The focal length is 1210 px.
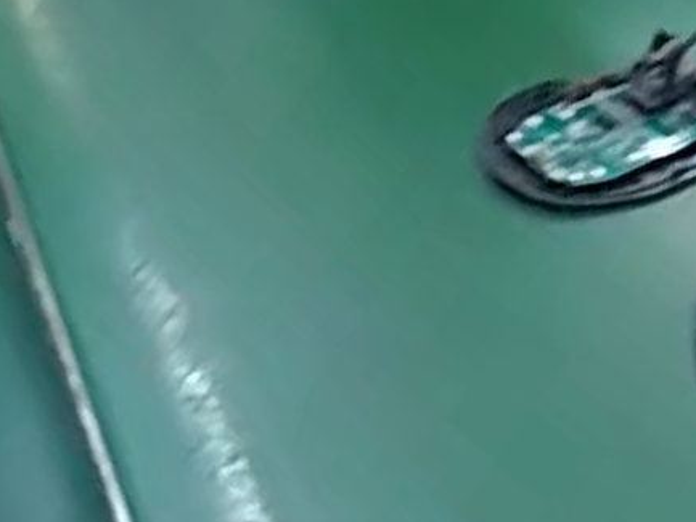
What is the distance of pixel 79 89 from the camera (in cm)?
67.1

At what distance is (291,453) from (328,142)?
17.6cm

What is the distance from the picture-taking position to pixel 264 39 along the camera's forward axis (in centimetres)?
63.2

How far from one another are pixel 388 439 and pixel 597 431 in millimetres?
121

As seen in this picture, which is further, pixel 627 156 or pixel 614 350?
pixel 614 350

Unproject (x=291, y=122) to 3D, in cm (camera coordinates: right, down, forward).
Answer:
(-3.1, -7.5, 65.2)

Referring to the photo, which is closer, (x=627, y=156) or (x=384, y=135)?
(x=627, y=156)

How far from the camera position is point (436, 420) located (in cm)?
69.6

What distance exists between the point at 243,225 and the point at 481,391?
0.166 m

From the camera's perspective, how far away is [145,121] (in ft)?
2.205

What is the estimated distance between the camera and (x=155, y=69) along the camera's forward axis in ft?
2.141

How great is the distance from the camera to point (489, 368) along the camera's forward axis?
0.692 metres

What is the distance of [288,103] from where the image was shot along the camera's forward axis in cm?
64.6

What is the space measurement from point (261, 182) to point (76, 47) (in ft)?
0.414

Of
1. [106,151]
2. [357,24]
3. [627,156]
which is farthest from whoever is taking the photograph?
[106,151]

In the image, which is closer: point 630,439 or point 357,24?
point 357,24

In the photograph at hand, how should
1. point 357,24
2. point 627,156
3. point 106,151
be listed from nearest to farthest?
point 627,156, point 357,24, point 106,151

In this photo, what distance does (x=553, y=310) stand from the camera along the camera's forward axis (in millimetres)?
687

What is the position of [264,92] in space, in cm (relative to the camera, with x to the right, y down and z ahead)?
(-4.5, -9.1, 64.5)

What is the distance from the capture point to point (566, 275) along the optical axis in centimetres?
68.0

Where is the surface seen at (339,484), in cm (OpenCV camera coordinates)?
(-0.5, 12.7, 69.1)

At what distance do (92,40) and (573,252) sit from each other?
0.952ft

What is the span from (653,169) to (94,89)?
13.50 inches
